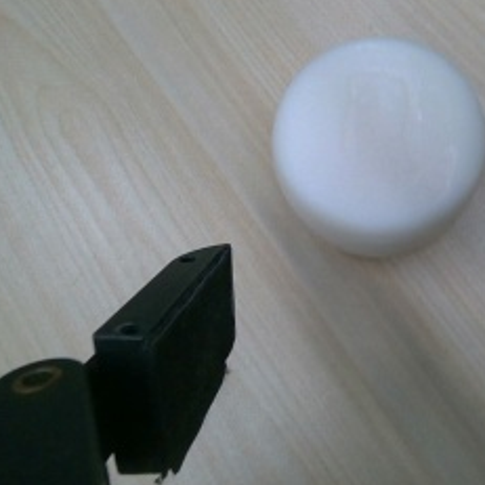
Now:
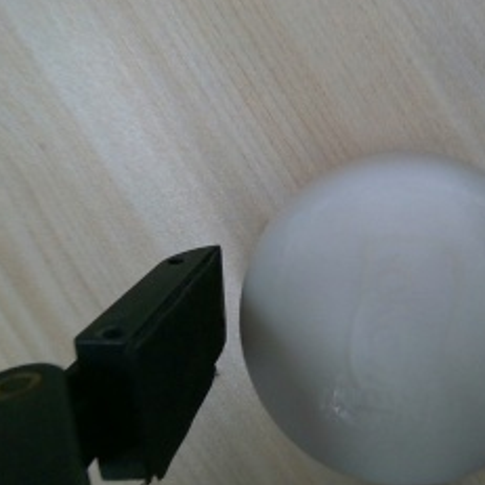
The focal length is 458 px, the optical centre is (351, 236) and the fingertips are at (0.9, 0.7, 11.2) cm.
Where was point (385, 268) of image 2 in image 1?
[362, 94]
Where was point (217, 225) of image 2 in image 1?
[249, 138]
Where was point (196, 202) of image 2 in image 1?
[234, 122]
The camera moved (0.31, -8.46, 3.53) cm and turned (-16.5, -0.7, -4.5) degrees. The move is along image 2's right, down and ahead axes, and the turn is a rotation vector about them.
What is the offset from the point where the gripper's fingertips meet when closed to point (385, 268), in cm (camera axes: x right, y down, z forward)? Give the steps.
Same point in image 1: (362, 94)
Lens distortion: small
Corrected for the turn = (362, 94) rotated by (16.5, 0.7, 4.5) degrees = (388, -68)
Parallax in y = -68 - 268 = -336 px
Pixels from centre = -68 - 236 = -304 px
Depth = (focal length * move down - pixels from centre * move ahead) / parallax = (458 * (-8.46) - (-304) * 3.53) / (-336) = (-3874.68 - (-1073.12)) / (-336) = -2801.56 / (-336) = 8.3 cm
Right of the camera = (x - centre x) * depth / focal length = (385 - 351) * 8.3 / 458 = 0.6 cm
Down from the camera = (y - centre y) * depth / focal length = (268 - 236) * 8.3 / 458 = 0.6 cm
Offset = (right, down, depth) - fingertips = (0.6, 0.6, 8.3) - (0.9, 0.7, 11.2) = (-0.3, -0.1, -2.9) cm
Between the fingers? maybe
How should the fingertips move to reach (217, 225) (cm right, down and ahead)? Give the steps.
Same point in image 1: (249, 138)
Lens distortion: small
Corrected for the turn = (249, 138) rotated by (16.5, 0.7, 4.5) degrees = (258, -22)
Parallax in y = -22 - 225 = -247 px
Pixels from centre = -22 - 236 = -258 px
Depth = (focal length * move down - pixels from centre * move ahead) / parallax = (458 * (-8.46) - (-258) * 3.53) / (-247) = (-3874.68 - (-910.74)) / (-247) = -2963.94 / (-247) = 12.0 cm
Right of the camera = (x - centre x) * depth / focal length = (217 - 351) * 12.0 / 458 = -3.5 cm
Down from the camera = (y - centre y) * depth / focal length = (225 - 236) * 12.0 / 458 = -0.3 cm
Offset = (right, down, depth) - fingertips = (-3.5, -0.3, 12.0) - (0.9, 0.7, 11.2) = (-4.4, -1.0, 0.8) cm
Between the fingers? maybe
